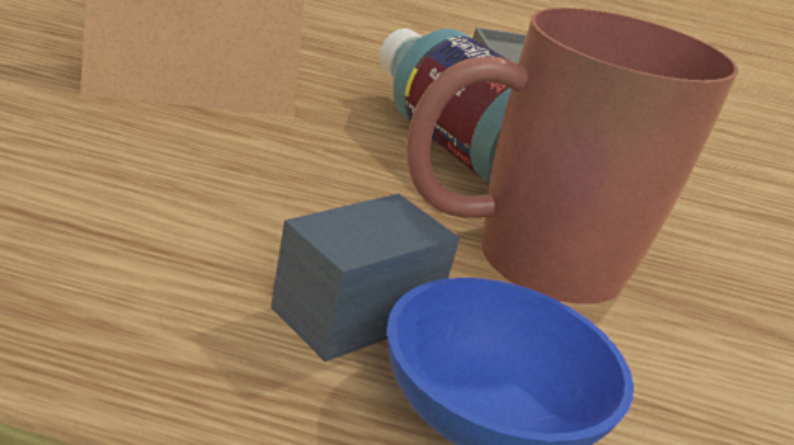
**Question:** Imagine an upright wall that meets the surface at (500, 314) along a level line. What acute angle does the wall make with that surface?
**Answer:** roughly 26 degrees

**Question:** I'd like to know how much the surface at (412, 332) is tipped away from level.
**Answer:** roughly 61 degrees

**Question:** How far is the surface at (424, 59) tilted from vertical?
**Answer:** roughly 37 degrees

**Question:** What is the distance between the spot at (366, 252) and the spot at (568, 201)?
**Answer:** roughly 9.4 centimetres

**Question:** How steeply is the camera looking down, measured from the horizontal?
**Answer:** roughly 29 degrees

